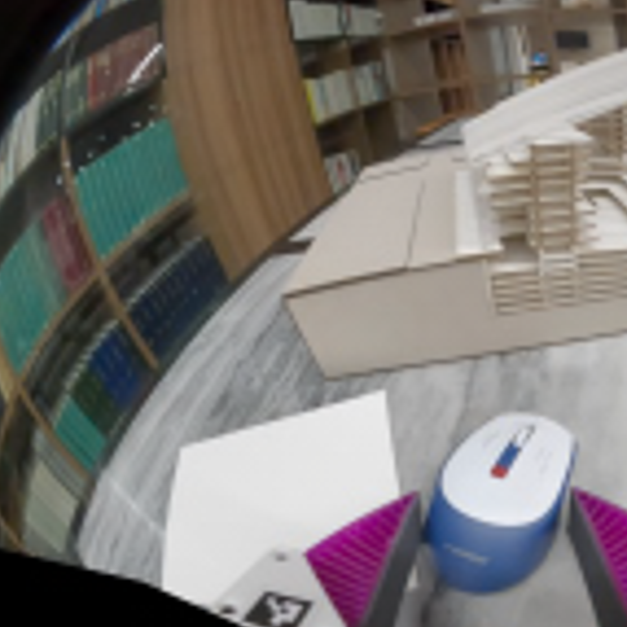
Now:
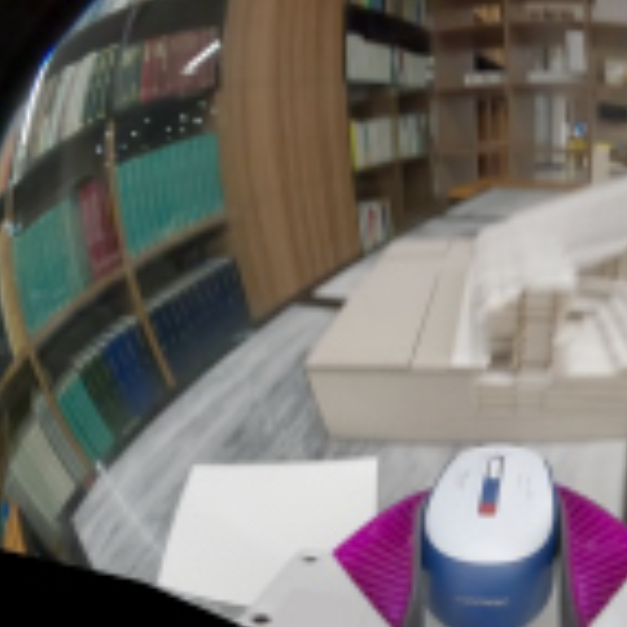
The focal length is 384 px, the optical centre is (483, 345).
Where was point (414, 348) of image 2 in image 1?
[409, 250]
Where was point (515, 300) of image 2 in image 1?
[524, 157]
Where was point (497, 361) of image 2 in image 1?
[511, 245]
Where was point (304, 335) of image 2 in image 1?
[284, 280]
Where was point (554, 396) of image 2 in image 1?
[583, 281]
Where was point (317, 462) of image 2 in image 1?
[315, 410]
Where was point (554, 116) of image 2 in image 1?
[511, 48]
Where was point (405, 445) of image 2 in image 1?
[415, 369]
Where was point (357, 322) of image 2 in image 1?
[338, 240]
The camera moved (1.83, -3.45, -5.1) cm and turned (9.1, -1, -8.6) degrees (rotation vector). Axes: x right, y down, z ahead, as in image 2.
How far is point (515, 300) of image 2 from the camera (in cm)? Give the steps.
Match in image 1: (524, 157)
Lens distortion: too large to triangulate
Depth by eye ≈ 26.9 cm
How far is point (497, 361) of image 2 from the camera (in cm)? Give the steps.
Match in image 1: (511, 245)
Lens distortion: small
Without the rotation = (511, 245) rotated by (-9.1, 1, 8.6) degrees = (527, 313)
Parallax in y = 313 - 361 = -48 px
Pixels from centre = 313 - 345 = -32 px
Depth = (focal length * move down - pixels from centre * move ahead) / parallax = (384 * (-3.45) - (-32) * (-5.1)) / (-48) = (-1324.8 - 163.2) / (-48) = -1488 / (-48) = 31.0 cm
